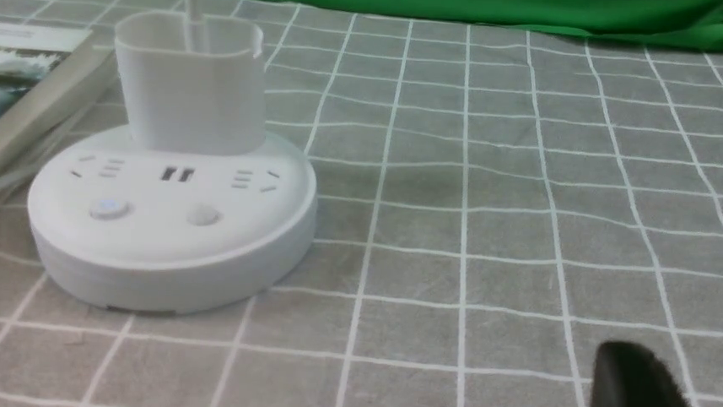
Question: So how far away from us is the spot at pixel (484, 35) in this picture (inches)?
Answer: 24.4

Question: Find the distance between the spot at pixel (664, 44) and the camera. Use inches.
Answer: 24.4

Question: dist the spot at pixel (541, 160) to the spot at pixel (721, 397) (inches)?
Answer: 7.4

Question: Tell me the distance from the camera to the spot at pixel (622, 391). Use inches.
Answer: 3.6

Question: What's the spatial distance between the spot at pixel (52, 236) and the spot at pixel (664, 44) (inches)?
Answer: 19.5

Question: How far is the spot at pixel (541, 160) from where the picture was taken (inches)?
Answer: 18.2

Question: In the actual world, the spot at pixel (622, 391) is how far from the spot at pixel (304, 162) (inches)?
Answer: 12.3

